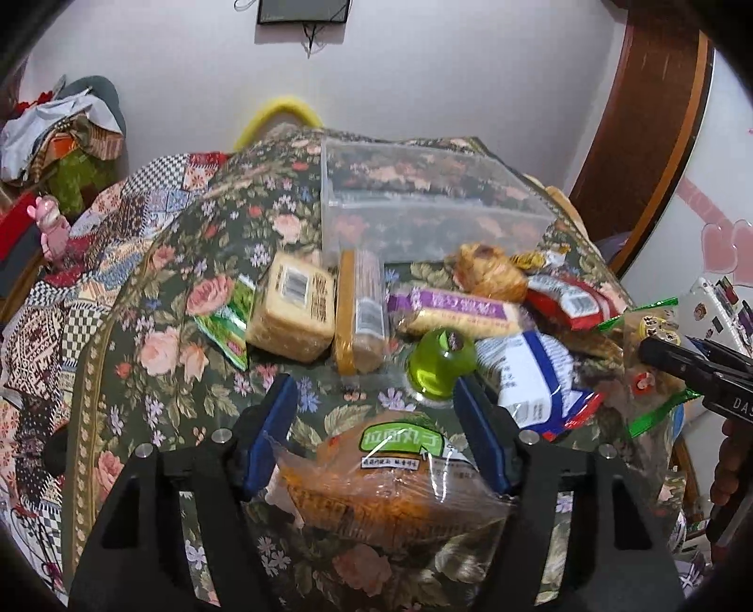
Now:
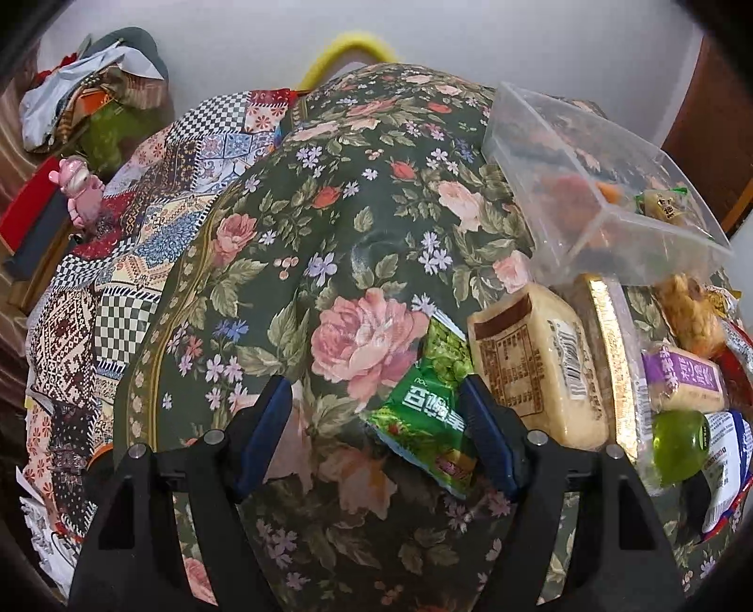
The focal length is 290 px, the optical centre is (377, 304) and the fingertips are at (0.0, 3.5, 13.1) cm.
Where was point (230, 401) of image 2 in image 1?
[145, 337]
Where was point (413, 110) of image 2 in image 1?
[279, 170]
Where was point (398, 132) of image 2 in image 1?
[261, 187]
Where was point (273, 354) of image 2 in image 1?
[172, 314]
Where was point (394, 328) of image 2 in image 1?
[227, 291]
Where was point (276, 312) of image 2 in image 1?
[177, 294]
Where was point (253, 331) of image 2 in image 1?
[164, 304]
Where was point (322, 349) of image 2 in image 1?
[191, 302]
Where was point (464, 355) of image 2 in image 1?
[250, 295]
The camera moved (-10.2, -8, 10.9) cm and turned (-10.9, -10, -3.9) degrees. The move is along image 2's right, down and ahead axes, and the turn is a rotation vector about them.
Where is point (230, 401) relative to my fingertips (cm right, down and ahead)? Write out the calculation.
Match in image 1: (145, 337)
Lens distortion: significant, but it mostly cancels in the depth
With the camera's turn undone = (145, 337) rotated by (10.9, 10, 3.9) degrees = (219, 268)
Disparity in y = 268 - 401 = -133 px
Pixels from centre = 268 - 304 = -36 px
Depth = (focal length * move down - pixels from centre * move ahead) / disparity = (290 * (-8) - (-36) * 10.9) / (-133) = (-2320 - (-392.4)) / (-133) = -1927.6 / (-133) = 14.5 cm
Right of the camera ≈ -8.5 cm
Down from the camera ≈ 5.6 cm
Offset = (right, down, depth) - fingertips = (-8.5, 5.6, 14.5) - (0.0, 3.5, 13.1) = (-8.5, 2.1, 1.4) cm
Between the fingers? no
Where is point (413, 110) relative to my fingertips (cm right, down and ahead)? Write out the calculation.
Match in image 1: (279, 170)
Lens distortion: too large to triangulate
Depth ≈ 24.5 cm
Right of the camera ≈ 3.7 cm
Down from the camera ≈ -19.7 cm
Offset = (right, down, depth) - fingertips = (3.7, -19.7, 24.5) - (0.0, 3.5, 13.1) = (3.7, -23.2, 11.4) cm
Between the fingers? no
